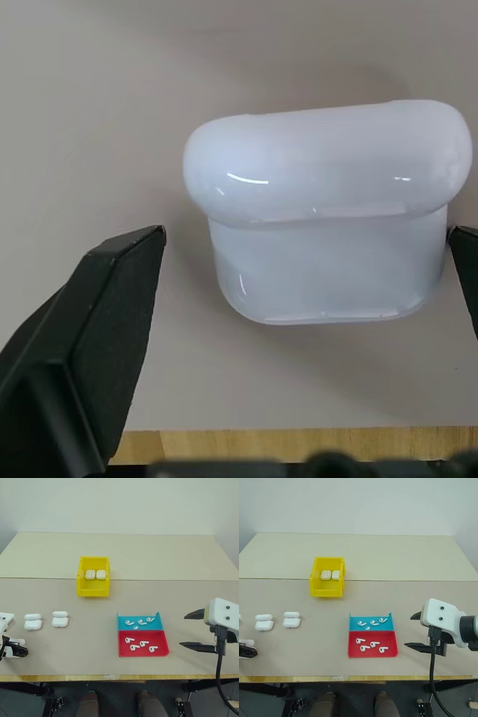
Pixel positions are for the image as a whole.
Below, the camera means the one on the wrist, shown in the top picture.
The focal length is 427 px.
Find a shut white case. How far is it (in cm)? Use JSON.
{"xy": [326, 190], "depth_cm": 7.3}
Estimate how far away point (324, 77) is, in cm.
9.2
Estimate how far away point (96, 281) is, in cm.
6.8
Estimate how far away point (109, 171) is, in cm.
10.3
